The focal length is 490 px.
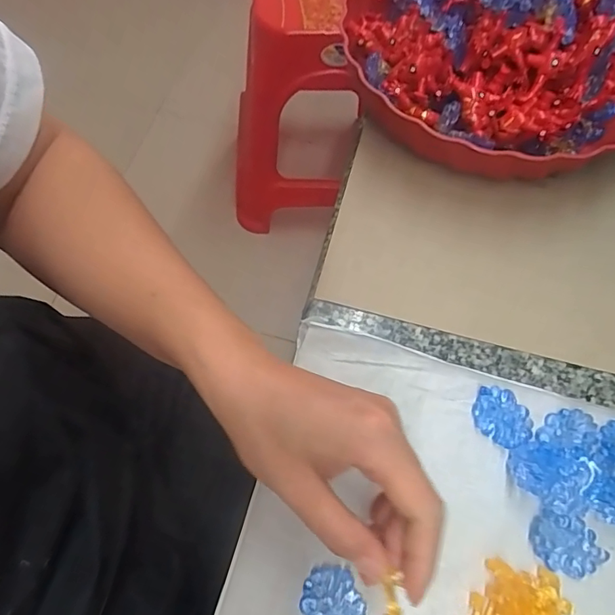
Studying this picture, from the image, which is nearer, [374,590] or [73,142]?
[374,590]

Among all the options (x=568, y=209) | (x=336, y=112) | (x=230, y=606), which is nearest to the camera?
(x=230, y=606)

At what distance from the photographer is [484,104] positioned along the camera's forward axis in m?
0.34

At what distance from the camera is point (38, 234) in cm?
27.2

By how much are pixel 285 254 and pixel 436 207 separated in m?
0.90

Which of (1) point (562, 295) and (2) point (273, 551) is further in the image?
(1) point (562, 295)

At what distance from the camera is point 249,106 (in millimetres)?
1078

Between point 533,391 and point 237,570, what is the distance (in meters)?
0.20

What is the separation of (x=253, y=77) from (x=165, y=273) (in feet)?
2.89

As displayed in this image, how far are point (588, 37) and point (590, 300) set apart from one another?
0.560 feet

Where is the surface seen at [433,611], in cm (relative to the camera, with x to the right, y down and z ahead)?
(6.4, 15.5, 24.1)

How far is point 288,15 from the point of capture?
877 millimetres

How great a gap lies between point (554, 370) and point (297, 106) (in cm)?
129.7

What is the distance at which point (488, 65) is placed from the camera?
365 millimetres

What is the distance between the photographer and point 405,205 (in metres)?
0.39

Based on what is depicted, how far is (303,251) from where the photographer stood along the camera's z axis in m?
1.24

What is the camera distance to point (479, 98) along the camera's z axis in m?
0.34

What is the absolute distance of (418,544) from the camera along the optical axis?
0.626 ft

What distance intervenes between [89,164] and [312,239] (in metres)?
0.93

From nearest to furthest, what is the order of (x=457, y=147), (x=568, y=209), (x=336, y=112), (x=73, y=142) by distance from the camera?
(x=73, y=142)
(x=457, y=147)
(x=568, y=209)
(x=336, y=112)

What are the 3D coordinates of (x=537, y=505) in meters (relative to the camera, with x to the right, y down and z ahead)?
(0.128, 0.110, 0.268)

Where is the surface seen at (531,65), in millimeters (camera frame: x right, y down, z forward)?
(152, -163, 343)

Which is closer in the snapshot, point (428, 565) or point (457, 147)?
point (428, 565)
